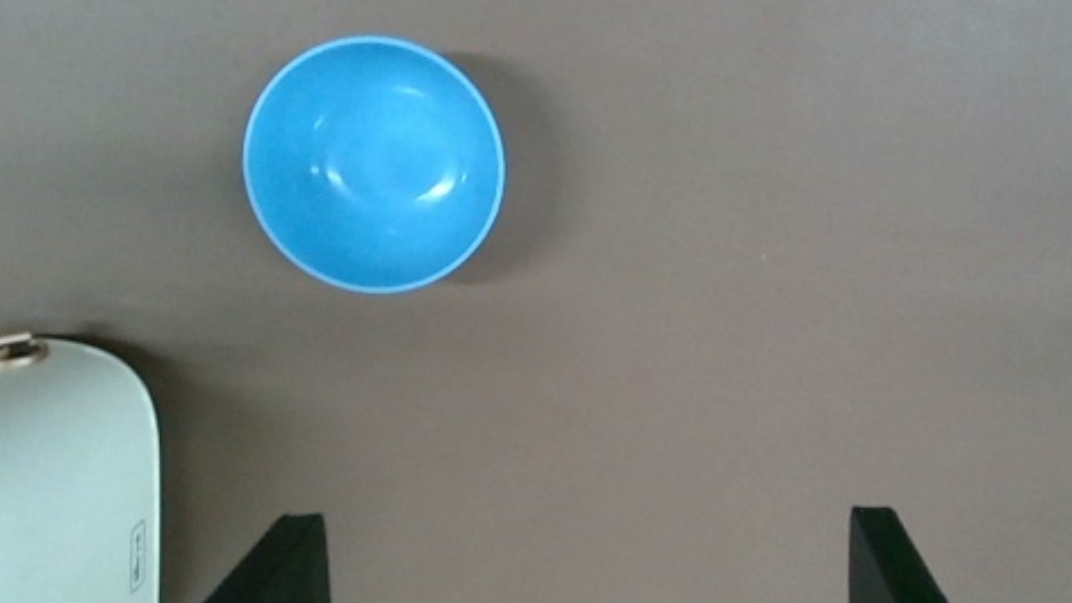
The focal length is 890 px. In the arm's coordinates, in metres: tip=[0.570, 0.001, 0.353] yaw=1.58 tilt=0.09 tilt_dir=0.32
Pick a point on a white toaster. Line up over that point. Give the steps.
White toaster: pixel (14, 515)
Spot straight below the gripper: (613, 191)
Offset right in the picture ~ -0.277 m
Offset up in the picture ~ -0.121 m
Picture right, in the arm's axes = (cos(yaw), sin(yaw)) = (cos(1.58), sin(1.58)) = (-0.009, 1.000)
Picture up, in the arm's axes = (-sin(yaw), cos(yaw)) = (-1.000, -0.009)
Move = offset right * picture right + offset up * picture up = -0.277 * (-0.009, 1.000) + (-0.121) * (-1.000, -0.009) = (0.123, -0.276) m
Goal = tip + move = (0.570, 0.001) + (0.123, -0.276) = (0.693, -0.275) m
Length of the move = sqrt(0.123**2 + (-0.276)**2) = 0.302 m
Lined up already (within 0.02 m)? 0.302 >= 0.02, so no
